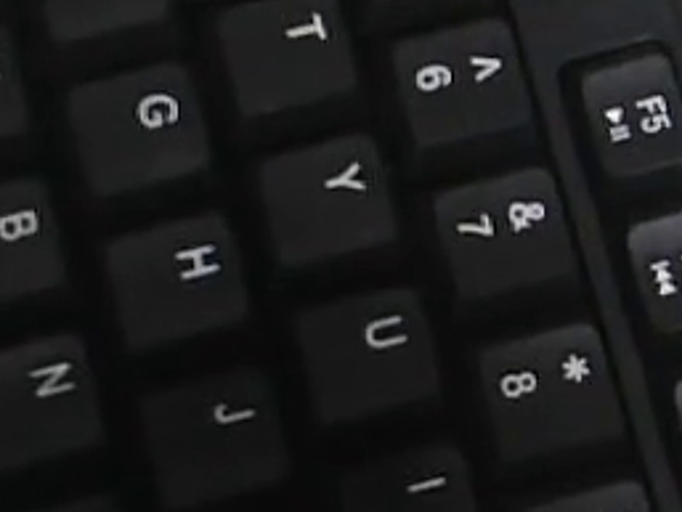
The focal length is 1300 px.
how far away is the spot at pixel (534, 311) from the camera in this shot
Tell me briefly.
0.15 meters from the camera.
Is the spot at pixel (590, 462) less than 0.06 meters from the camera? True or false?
False.
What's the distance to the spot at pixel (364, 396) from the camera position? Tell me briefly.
About 0.15 meters.
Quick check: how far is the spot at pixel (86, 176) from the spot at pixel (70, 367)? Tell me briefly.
Around 0.02 meters.
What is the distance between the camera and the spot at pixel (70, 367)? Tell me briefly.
0.15 meters or so.
